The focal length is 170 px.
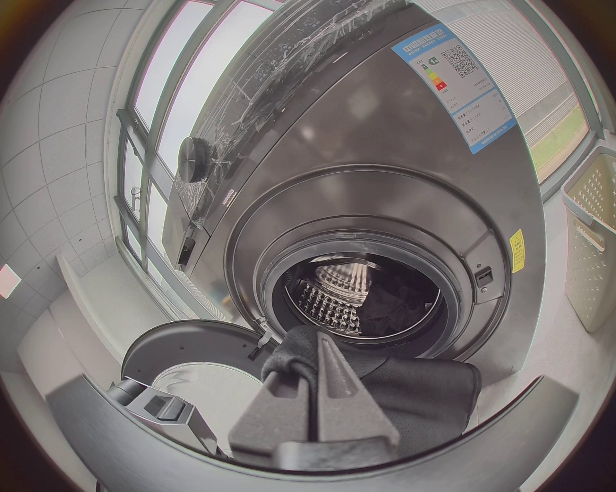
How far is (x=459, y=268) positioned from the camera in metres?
0.147

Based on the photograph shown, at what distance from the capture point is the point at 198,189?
7.62 inches

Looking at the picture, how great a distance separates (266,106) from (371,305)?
417 millimetres

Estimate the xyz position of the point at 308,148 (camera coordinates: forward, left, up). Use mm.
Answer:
(137, 0, 88)

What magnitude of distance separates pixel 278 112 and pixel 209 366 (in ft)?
1.403

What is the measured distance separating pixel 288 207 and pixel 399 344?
14.21 inches

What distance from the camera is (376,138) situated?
0.116m

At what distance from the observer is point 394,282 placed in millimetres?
376

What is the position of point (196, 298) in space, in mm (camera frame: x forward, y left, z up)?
(2023, 1578, -749)

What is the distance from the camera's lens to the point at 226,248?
242mm

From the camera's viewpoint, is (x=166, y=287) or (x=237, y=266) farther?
(x=166, y=287)

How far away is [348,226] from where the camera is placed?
0.171 meters

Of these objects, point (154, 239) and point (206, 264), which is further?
point (154, 239)

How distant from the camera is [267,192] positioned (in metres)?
0.173

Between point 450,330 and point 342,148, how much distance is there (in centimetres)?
28.3

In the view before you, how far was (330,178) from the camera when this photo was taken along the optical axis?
0.147m

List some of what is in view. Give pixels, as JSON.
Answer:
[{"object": "cloth", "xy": [417, 391]}]

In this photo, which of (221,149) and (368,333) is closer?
(221,149)
